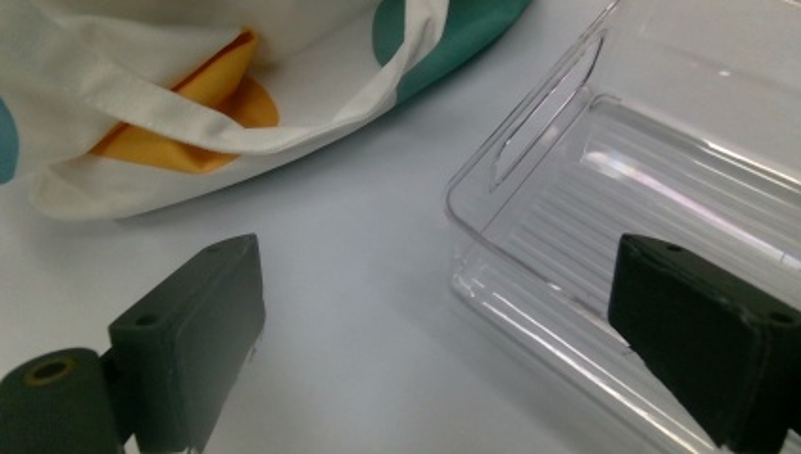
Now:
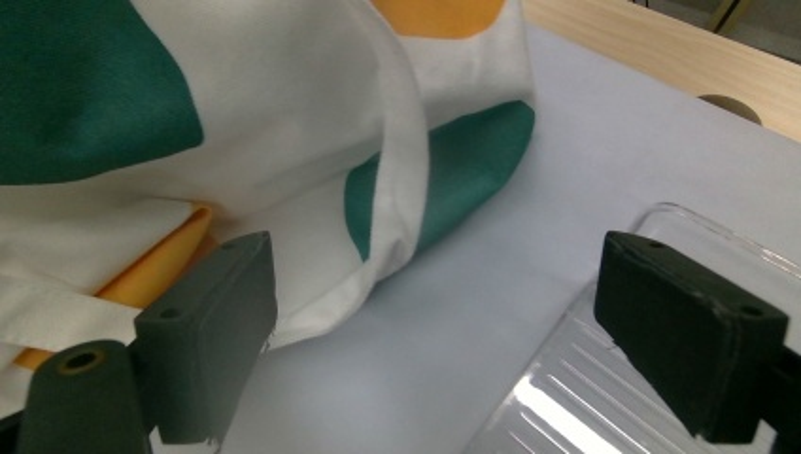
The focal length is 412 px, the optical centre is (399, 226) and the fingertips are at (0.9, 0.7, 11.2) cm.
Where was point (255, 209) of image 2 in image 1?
[293, 47]
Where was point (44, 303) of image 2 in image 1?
[124, 84]
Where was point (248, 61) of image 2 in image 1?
out of view
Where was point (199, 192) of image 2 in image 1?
[246, 16]
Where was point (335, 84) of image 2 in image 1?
out of view
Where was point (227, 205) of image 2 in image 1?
[269, 37]
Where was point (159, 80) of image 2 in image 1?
out of view
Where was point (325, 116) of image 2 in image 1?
out of view
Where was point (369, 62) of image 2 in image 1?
out of view
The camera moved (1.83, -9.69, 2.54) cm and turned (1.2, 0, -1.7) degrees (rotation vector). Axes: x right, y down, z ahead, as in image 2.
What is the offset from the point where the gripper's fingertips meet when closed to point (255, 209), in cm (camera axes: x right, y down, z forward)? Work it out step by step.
In image 1: (293, 47)
Lens distortion: small
Corrected for the turn = (293, 47) rotated by (-1.2, 0, 1.7) degrees = (299, 54)
Disparity in y = 54 - 209 = -155 px
Pixels from centre = 54 - 226 = -172 px
Depth = (focal length * move down - pixels from centre * move ahead) / disparity = (412 * (-9.69) - (-172) * 2.54) / (-155) = (-3992.28 - (-436.88)) / (-155) = -3555.4 / (-155) = 22.9 cm
Right of the camera = (x - centre x) * depth / focal length = (255 - 399) * 22.9 / 412 = -8.0 cm
Down from the camera = (y - centre y) * depth / focal length = (209 - 226) * 22.9 / 412 = -0.9 cm
From the fingertips = (right, down, depth) - fingertips = (-8.0, -0.9, 22.9) - (0.9, 0.7, 11.2) = (-8.9, -1.6, 11.7) cm
Between the fingers? no
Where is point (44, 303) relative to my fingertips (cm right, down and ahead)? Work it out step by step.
In image 1: (124, 84)
Lens distortion: small
Corrected for the turn = (124, 84) rotated by (-1.2, 0, 1.7) degrees = (130, 86)
Disparity in y = 86 - 303 = -217 px
Pixels from centre = 86 - 226 = -140 px
Depth = (focal length * move down - pixels from centre * move ahead) / disparity = (412 * (-9.69) - (-140) * 2.54) / (-217) = (-3992.28 - (-355.6)) / (-217) = -3636.68 / (-217) = 16.8 cm
Right of the camera: about -14.7 cm
Down from the camera: about 3.2 cm
From the fingertips = (right, down, depth) - fingertips = (-14.7, 3.2, 16.8) - (0.9, 0.7, 11.2) = (-15.6, 2.5, 5.6) cm
Between the fingers? no
